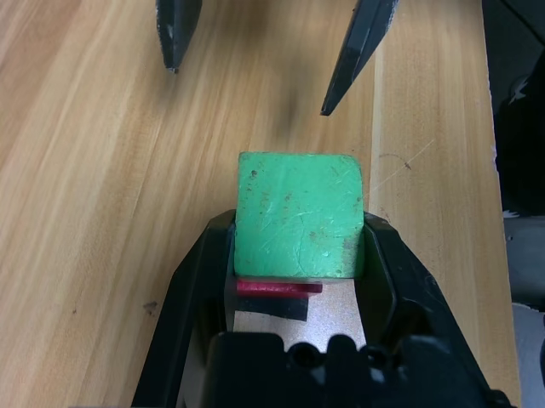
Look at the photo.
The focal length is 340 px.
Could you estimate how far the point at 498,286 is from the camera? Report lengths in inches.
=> It's roughly 7.8 in from the lens.
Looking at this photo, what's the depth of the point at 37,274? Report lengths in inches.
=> Close to 6.9 in.
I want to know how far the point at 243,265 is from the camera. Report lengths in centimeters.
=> Estimated at 10.3 cm.
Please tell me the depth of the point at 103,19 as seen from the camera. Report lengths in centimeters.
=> 23.6 cm or so.
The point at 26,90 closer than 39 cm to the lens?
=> Yes
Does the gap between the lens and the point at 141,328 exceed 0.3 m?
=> No
